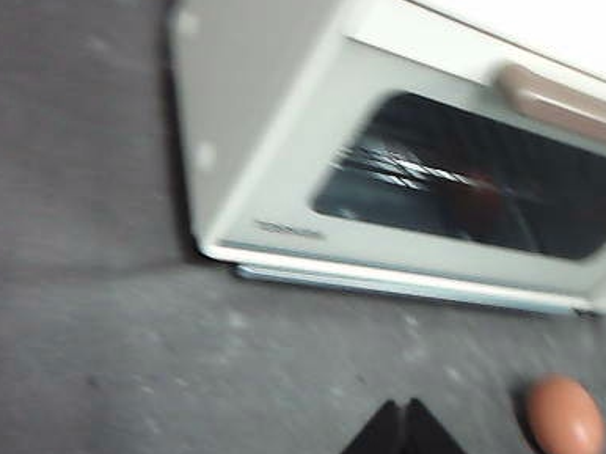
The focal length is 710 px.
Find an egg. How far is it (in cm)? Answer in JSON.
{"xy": [567, 420], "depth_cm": 44.6}
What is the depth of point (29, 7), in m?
0.474
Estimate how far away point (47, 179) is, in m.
0.390
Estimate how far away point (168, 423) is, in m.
0.334
